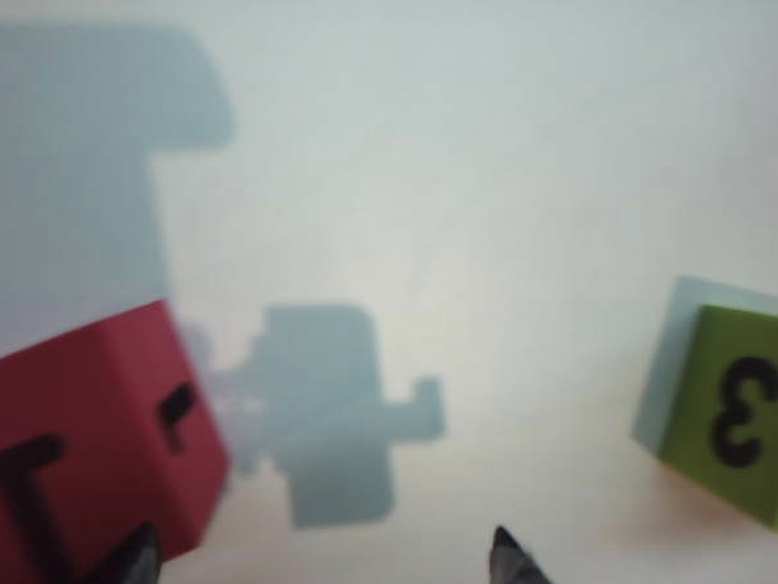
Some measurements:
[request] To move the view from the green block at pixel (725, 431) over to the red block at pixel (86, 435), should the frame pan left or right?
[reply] Left.
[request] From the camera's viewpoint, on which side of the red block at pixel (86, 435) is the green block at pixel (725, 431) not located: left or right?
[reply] Left.
